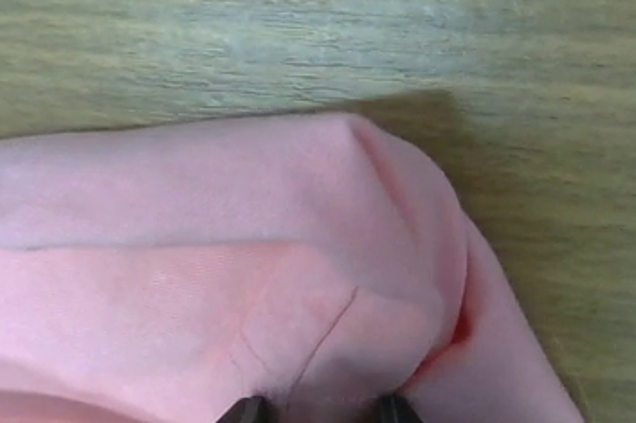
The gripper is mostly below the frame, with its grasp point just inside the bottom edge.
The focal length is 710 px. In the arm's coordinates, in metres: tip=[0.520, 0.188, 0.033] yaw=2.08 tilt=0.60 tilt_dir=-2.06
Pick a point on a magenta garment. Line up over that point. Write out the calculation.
Magenta garment: at (13, 323)
Spot straight below the gripper: (320, 412)
Error right in the image ≈ -0.081 m
Error up in the image ≈ 0.009 m
Image right, in the arm's axes = (cos(yaw), sin(yaw)) = (cos(2.08), sin(2.08)) = (-0.487, 0.873)
Image up, in the arm's axes = (-sin(yaw), cos(yaw)) = (-0.873, -0.487)
Move = error right * image right + error up * image up = -0.081 * (-0.487, 0.873) + 0.009 * (-0.873, -0.487) = (0.032, -0.075) m
New position = tip + move = (0.520, 0.188) + (0.032, -0.075) = (0.552, 0.113) m
Length of the move = sqrt(0.032^2 + (-0.075)^2) = 0.082 m
Already lined up (within 0.02 m)? 0.082 >= 0.02, so no
